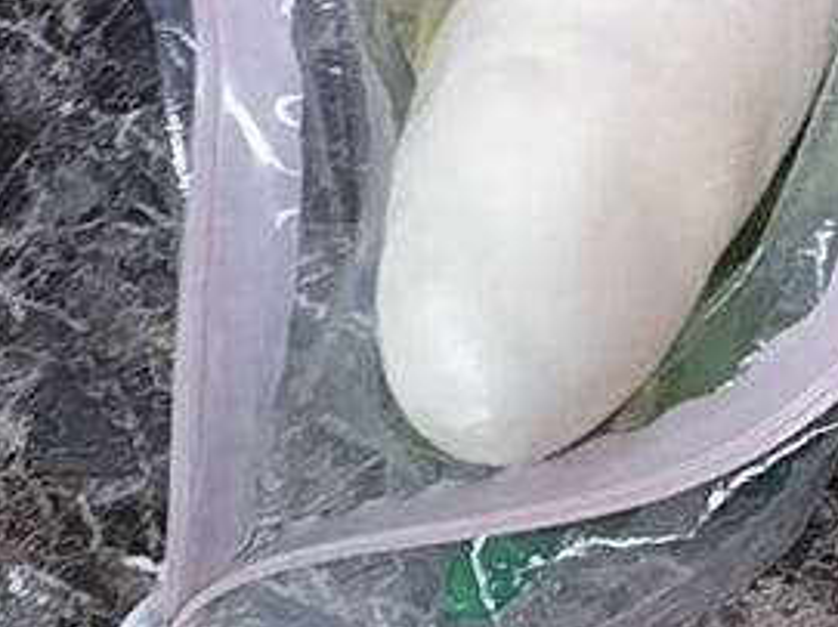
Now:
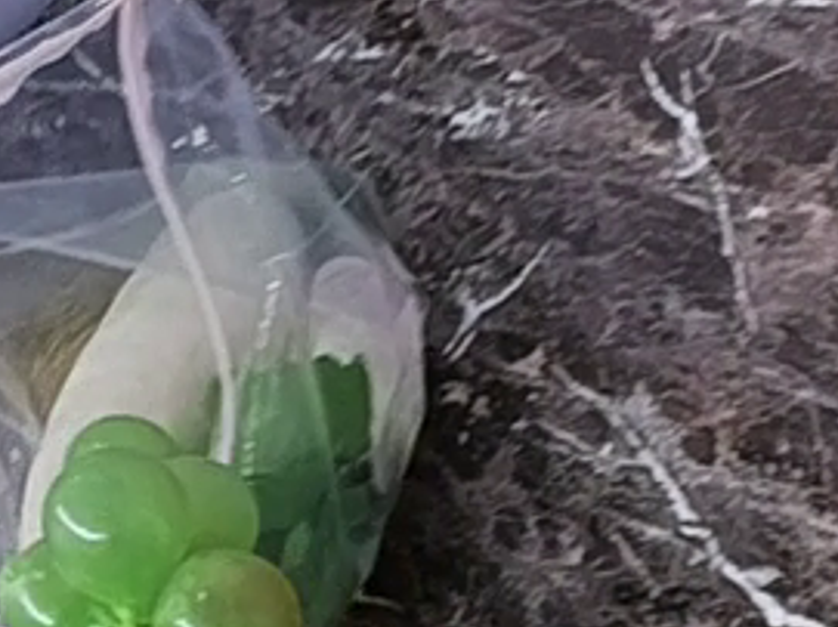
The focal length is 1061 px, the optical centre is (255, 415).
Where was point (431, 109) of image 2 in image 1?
out of view
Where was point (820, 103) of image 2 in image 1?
out of view
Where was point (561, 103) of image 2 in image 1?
out of view
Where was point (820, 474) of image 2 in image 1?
out of view
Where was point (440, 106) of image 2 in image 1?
out of view
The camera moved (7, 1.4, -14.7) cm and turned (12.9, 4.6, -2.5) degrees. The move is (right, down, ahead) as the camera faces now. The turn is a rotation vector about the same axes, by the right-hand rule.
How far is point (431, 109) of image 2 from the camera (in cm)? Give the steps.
Same point in image 1: out of view, so can't triangulate
Estimated depth ≈ 54.1 cm
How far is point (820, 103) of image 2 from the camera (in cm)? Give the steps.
Same point in image 1: out of view, so can't triangulate
Estimated depth ≈ 43.8 cm
